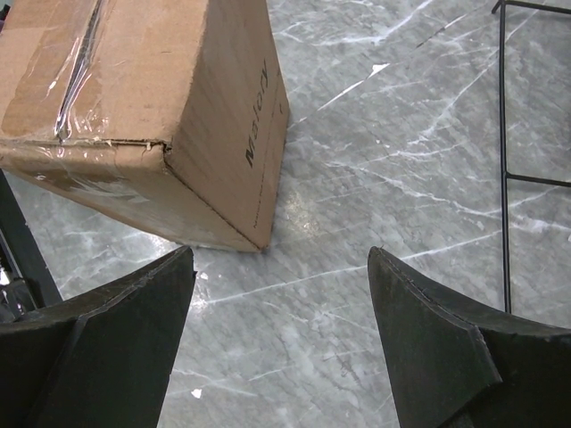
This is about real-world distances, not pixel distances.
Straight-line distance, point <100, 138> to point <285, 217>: twenty-three centimetres.
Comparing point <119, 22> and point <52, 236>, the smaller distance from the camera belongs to point <119, 22>.
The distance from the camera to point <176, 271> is thirteen centimetres.
